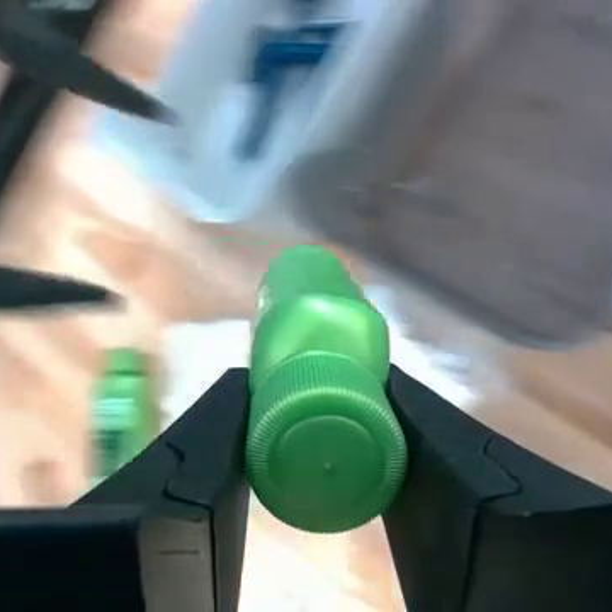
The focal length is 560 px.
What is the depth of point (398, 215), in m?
0.300
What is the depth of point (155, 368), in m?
0.371
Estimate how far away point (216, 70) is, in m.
0.363
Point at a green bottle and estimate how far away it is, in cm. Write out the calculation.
Location: (123, 408)
Endpoints: (92, 416), (157, 416)
Apparent size = 157 − 92 = 65 px
True size ≈ 4.1 cm
Depth = focal length × true size / apparent size = 560 × 4.1 / 65 = 35.3 cm
